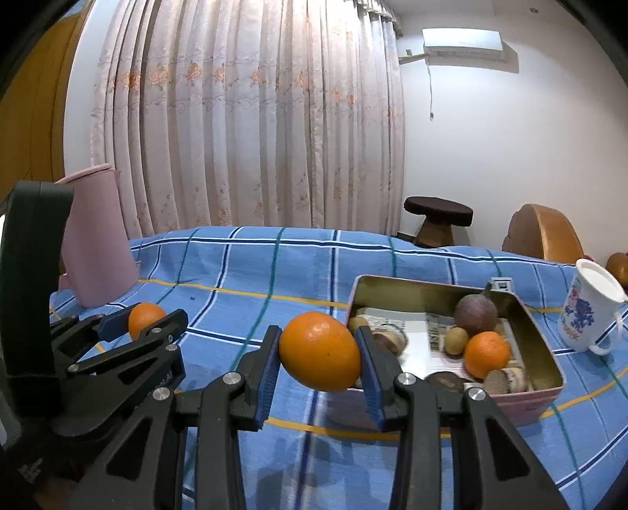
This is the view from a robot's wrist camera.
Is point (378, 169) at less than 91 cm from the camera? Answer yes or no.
no
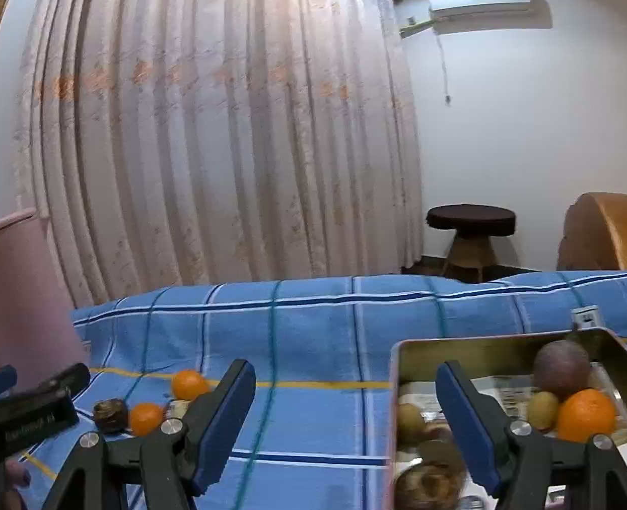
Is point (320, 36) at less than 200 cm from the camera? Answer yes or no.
yes
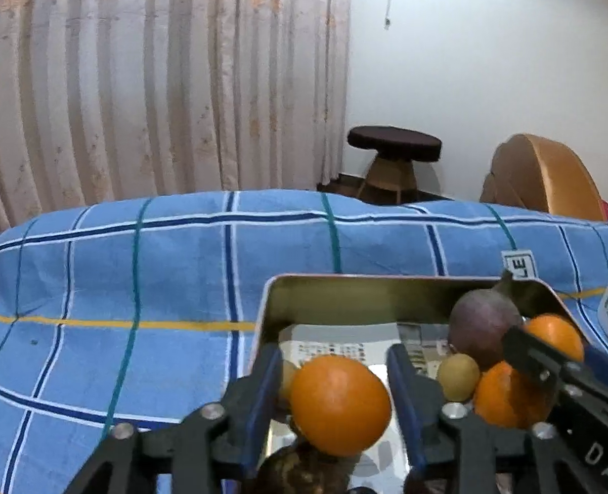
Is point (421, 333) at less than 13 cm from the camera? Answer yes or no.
no
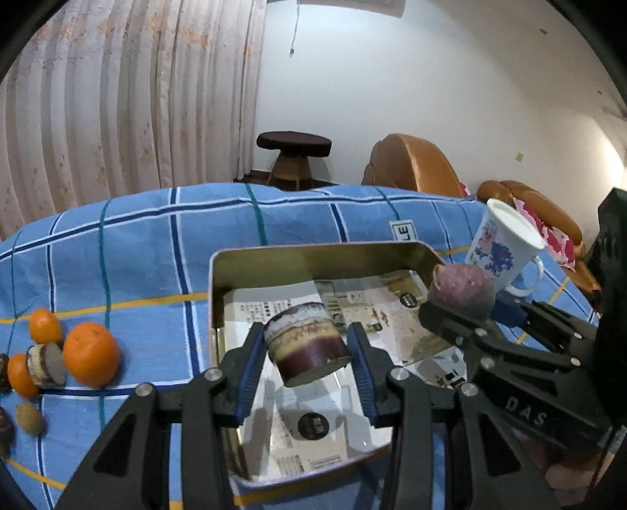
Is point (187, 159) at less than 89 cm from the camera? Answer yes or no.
no
